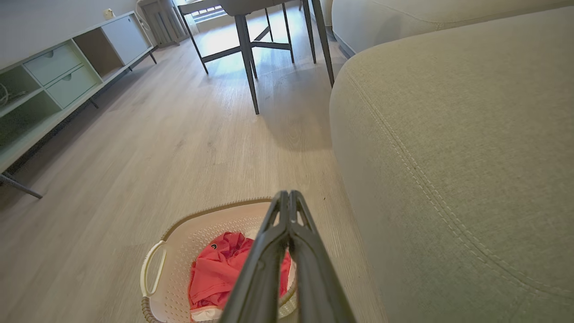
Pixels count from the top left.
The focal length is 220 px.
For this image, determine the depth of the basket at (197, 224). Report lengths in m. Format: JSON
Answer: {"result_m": 0.519}
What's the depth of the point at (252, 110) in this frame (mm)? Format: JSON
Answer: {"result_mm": 1162}
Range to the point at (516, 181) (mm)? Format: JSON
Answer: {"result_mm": 191}
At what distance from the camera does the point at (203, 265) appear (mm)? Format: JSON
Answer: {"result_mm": 474}
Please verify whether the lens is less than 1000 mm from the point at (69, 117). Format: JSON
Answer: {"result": false}
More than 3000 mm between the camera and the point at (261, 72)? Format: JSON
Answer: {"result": false}
